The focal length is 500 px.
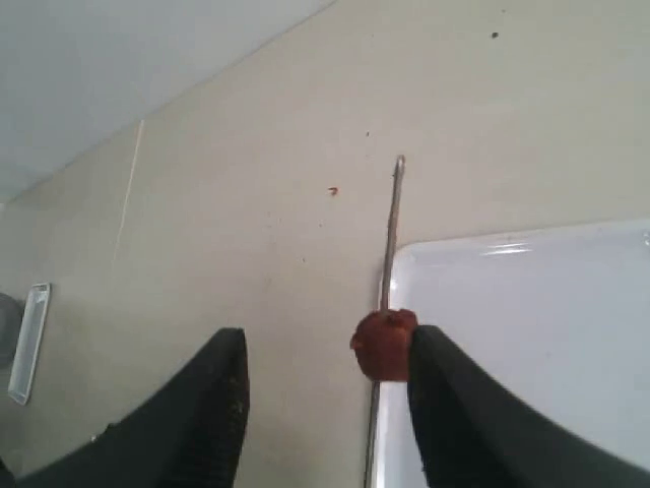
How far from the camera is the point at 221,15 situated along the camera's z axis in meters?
0.565

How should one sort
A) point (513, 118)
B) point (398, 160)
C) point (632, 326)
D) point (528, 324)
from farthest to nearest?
point (398, 160), point (513, 118), point (528, 324), point (632, 326)

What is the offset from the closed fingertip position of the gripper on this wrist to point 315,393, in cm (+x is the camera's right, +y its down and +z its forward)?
(-0.8, 10.3, 28.3)

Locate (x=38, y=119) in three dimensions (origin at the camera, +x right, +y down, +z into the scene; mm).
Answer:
(-540, -199, 958)

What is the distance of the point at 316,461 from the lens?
387 mm

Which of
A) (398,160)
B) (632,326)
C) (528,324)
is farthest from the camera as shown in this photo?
(398,160)

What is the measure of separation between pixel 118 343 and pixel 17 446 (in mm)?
525

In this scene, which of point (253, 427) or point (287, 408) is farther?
point (253, 427)

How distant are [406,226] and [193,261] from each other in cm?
33.9

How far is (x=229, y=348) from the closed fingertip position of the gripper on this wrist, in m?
0.028

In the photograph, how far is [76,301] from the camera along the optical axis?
3.114ft

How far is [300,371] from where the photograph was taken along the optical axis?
42.3 centimetres

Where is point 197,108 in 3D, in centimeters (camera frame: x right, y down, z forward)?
(-18.0, -16.6, 71.9)

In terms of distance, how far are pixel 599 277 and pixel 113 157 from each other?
907mm

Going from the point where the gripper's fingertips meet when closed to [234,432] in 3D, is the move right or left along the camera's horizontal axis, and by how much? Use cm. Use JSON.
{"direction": "left", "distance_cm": 2.0}

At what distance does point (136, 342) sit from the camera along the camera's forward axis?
2.286 ft

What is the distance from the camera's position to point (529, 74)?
321 mm

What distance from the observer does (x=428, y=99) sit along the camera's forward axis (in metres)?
0.383

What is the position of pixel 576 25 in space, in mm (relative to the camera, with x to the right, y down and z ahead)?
(153, -120, 305)

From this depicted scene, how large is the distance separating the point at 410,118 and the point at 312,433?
259 mm

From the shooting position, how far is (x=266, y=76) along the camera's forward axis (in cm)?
58.5

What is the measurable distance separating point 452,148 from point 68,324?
2.824 ft

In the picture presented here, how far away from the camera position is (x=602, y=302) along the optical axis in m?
0.257

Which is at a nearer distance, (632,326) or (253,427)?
(632,326)

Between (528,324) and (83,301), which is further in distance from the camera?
(83,301)

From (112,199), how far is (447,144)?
2.401 ft

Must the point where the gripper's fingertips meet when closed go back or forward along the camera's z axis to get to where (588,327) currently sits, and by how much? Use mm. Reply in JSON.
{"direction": "forward", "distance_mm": 139}
